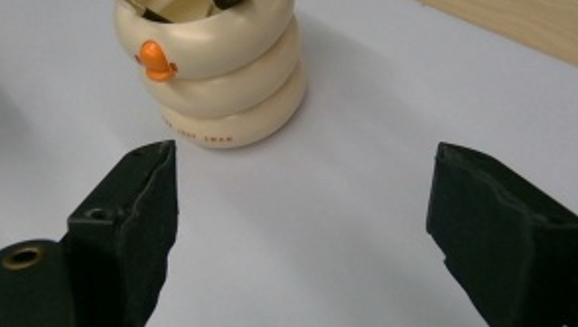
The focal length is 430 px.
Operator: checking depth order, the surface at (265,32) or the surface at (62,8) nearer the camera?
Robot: Closer: the surface at (265,32)
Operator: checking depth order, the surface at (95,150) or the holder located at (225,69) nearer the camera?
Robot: Closer: the holder located at (225,69)
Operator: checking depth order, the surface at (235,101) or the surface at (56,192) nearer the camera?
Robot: Closer: the surface at (235,101)
